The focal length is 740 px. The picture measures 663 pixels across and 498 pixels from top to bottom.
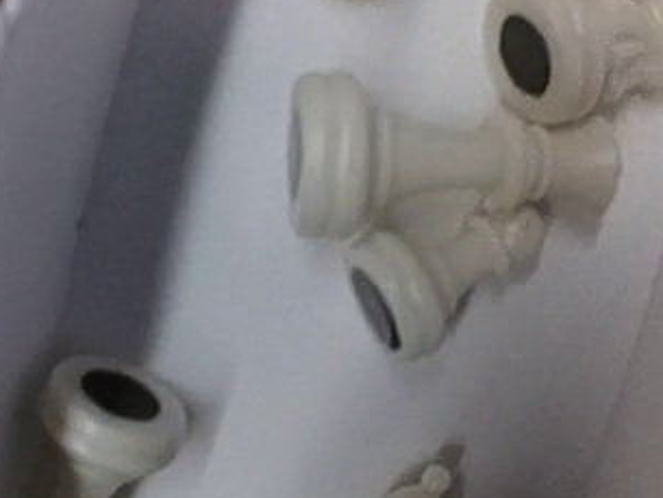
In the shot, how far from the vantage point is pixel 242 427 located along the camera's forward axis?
93mm

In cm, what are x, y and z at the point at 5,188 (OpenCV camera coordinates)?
(-2.9, -0.6, 6.1)

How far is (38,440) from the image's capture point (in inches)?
3.19

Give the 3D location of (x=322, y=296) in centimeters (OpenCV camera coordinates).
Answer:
(-0.1, 0.6, 9.2)

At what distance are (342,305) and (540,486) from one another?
39 millimetres

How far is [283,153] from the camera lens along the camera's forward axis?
0.294ft

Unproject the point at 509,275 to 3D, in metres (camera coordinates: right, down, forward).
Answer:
(0.023, 0.003, 0.094)

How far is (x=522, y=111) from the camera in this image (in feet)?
0.283

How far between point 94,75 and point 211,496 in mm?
56

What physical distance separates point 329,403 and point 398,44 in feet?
0.152

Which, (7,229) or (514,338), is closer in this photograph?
(7,229)

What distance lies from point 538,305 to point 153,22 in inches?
2.40

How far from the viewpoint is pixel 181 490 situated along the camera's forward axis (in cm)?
9.3

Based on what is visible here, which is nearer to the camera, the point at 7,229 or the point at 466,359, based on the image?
the point at 7,229

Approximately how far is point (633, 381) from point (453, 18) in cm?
5.4

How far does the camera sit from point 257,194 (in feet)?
0.295

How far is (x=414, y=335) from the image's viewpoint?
0.267 feet

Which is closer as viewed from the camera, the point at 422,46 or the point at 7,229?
the point at 7,229

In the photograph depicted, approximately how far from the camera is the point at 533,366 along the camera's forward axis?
9.5 cm

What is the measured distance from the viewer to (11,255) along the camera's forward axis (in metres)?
0.066

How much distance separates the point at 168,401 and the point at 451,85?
52mm
